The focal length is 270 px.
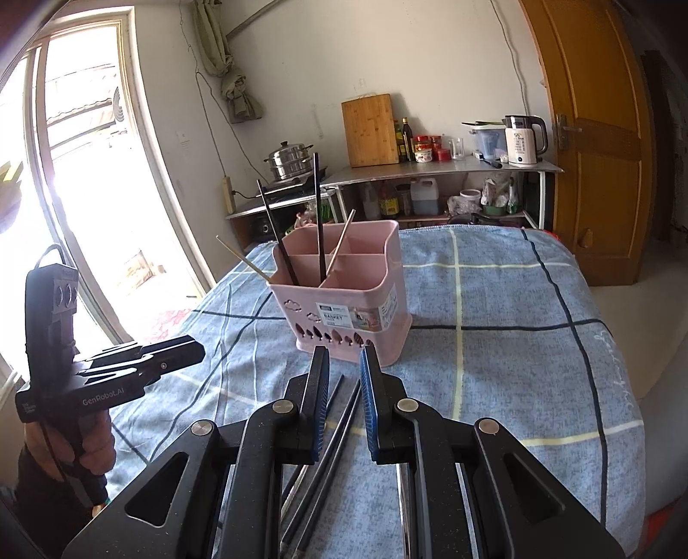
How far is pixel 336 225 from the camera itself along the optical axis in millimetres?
324

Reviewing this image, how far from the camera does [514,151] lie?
849 millimetres

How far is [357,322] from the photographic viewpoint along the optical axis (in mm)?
274

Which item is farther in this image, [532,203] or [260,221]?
[260,221]

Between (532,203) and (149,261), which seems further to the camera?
(149,261)

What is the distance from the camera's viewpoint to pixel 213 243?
1406 mm

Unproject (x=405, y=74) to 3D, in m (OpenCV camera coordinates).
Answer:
(0.360, -1.221, 1.105)

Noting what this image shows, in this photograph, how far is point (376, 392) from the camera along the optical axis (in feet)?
0.281

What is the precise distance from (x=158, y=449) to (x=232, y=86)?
6.195 ft

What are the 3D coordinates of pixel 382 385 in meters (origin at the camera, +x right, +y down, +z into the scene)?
(0.015, 0.035, 0.090)

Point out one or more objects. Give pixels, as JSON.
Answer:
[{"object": "window", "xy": [64, 193]}]

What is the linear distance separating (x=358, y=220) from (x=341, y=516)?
4.693ft

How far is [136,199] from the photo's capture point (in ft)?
7.544

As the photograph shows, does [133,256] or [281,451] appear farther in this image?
[133,256]

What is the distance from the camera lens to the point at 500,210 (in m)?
1.233

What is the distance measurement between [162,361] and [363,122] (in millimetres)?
1574

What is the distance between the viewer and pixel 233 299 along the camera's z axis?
516 millimetres

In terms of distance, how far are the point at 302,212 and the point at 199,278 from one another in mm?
732
